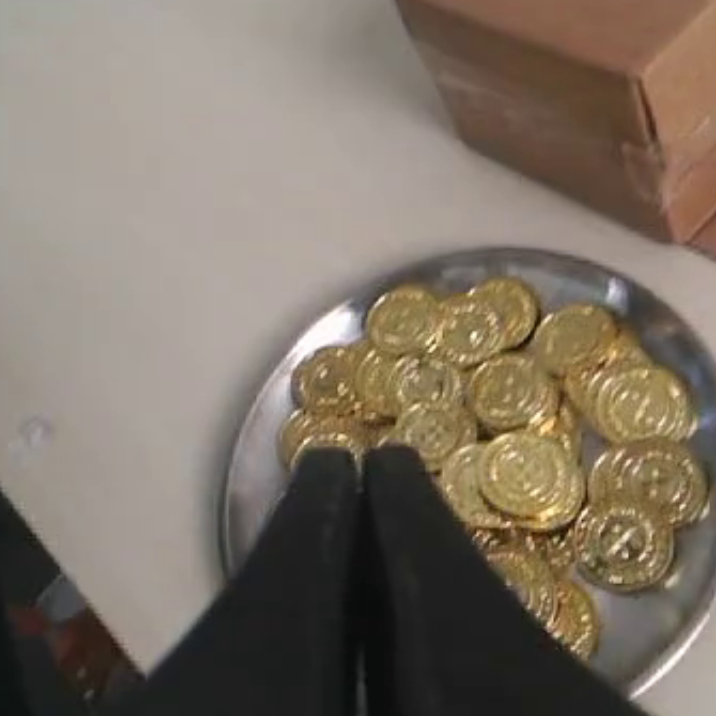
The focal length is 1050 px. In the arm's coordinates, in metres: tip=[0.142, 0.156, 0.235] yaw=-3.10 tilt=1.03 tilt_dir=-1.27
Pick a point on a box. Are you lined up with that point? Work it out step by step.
Box: at (642, 13)
Going straight down, the gripper lands: below the image
Error right in the image ≈ 0.043 m
Error up in the image ≈ 0.238 m
Image right, in the arm's axes = (cos(yaw), sin(yaw)) = (cos(-3.10), sin(-3.10)) = (-0.999, -0.042)
Image up, in the arm's axes = (-sin(yaw), cos(yaw)) = (0.042, -0.999)
Move = error right × image right + error up × image up = 0.043 × (-0.999, -0.042) + 0.238 × (0.042, -0.999) = (-0.033, -0.240) m
Goal = tip + move = (0.142, 0.156) + (-0.033, -0.240) = (0.109, -0.084) m
Length of the move = √((-0.033)² + (-0.240)²) = 0.242 m
Lined up (within 0.02 m)? 0.242 ≥ 0.02, so no
